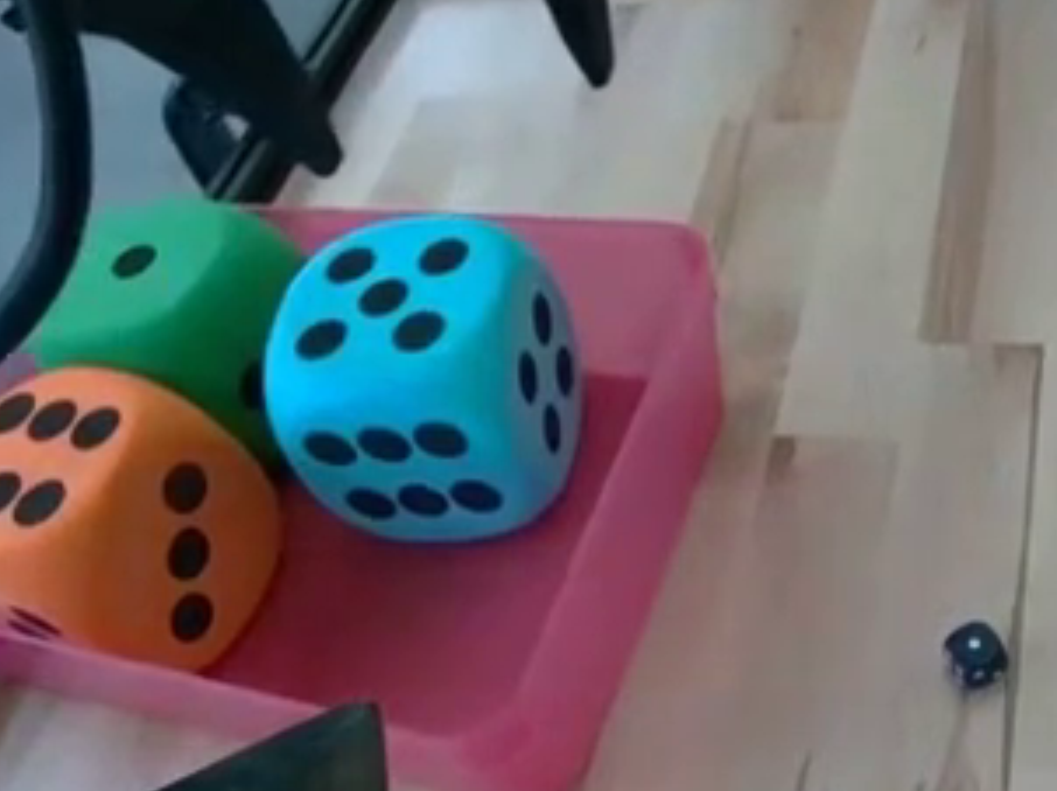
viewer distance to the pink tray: 373 millimetres
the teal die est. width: 102 millimetres
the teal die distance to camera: 331 millimetres
